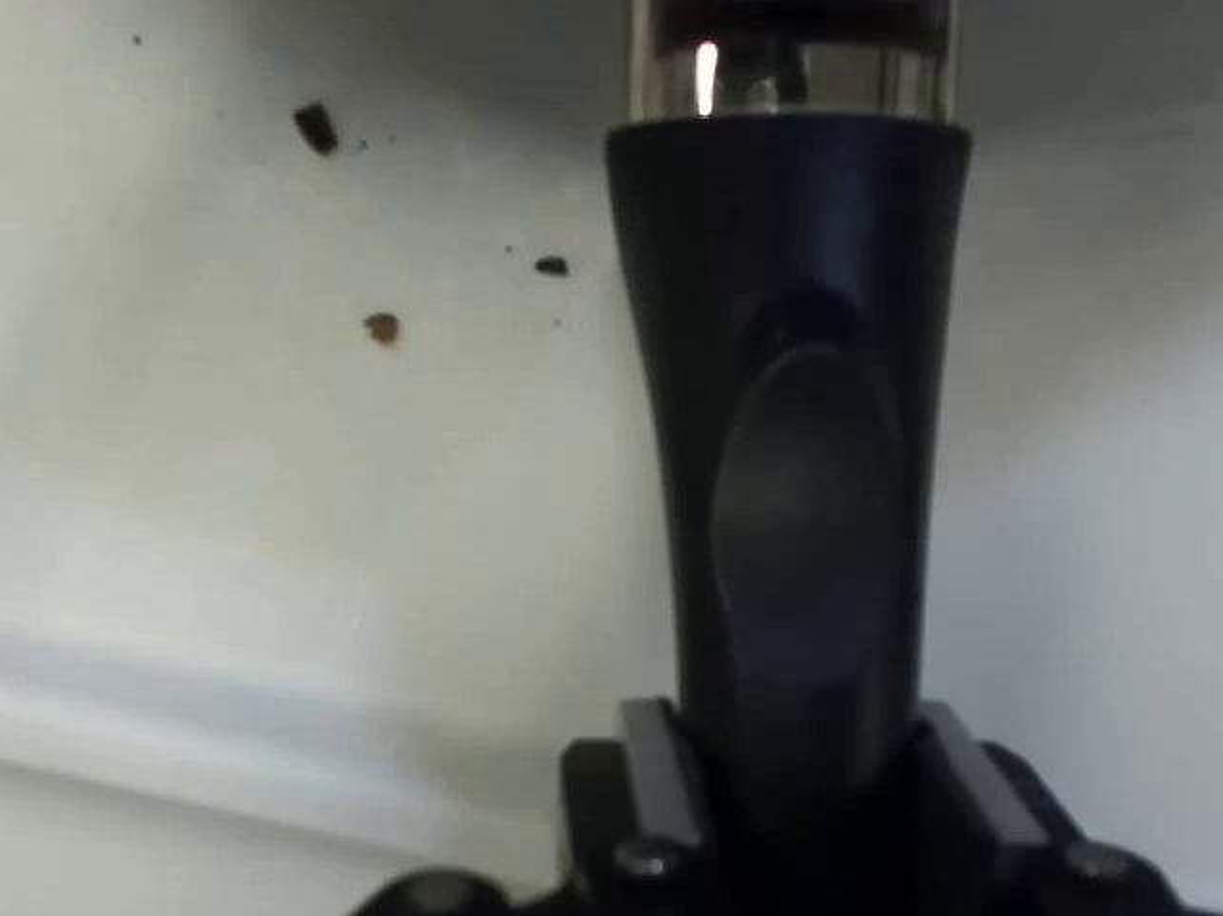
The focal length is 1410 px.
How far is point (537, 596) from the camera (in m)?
0.227
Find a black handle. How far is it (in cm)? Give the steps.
Pixel: (788, 215)
Endpoints: (788, 115), (788, 830)
Span in the image = 830 - 115 = 715 px
Physical span ≈ 7.5 cm
Distance from the camera = focal length × physical span / span in the image = 1410 × 7.5 / 715 = 14.8 cm
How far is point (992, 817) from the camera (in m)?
0.141
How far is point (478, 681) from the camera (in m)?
0.230
